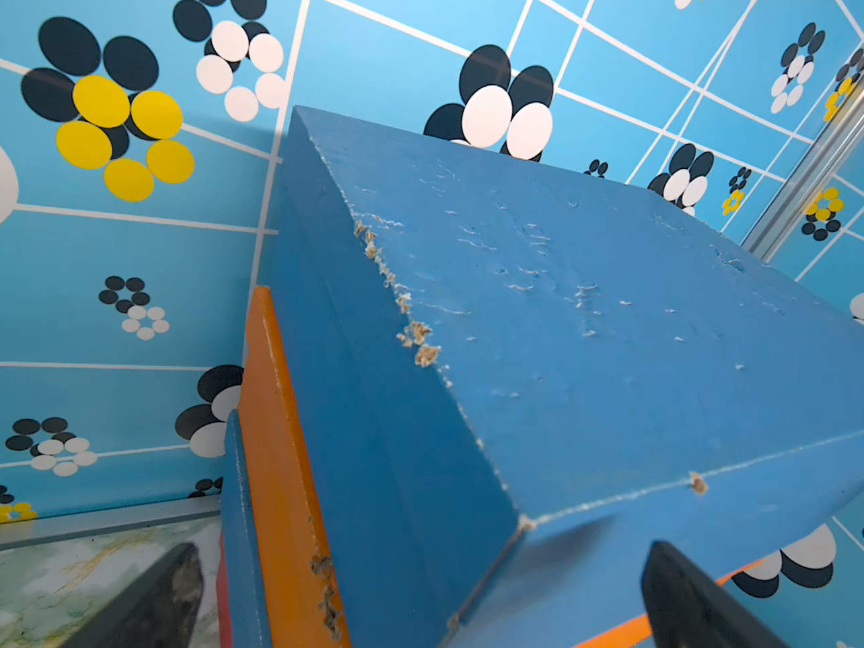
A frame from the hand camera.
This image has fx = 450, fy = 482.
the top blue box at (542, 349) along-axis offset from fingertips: 5.7 cm.
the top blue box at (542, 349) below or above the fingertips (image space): Above.
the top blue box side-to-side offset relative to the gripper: 3.9 cm to the right.
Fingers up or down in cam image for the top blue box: Up.
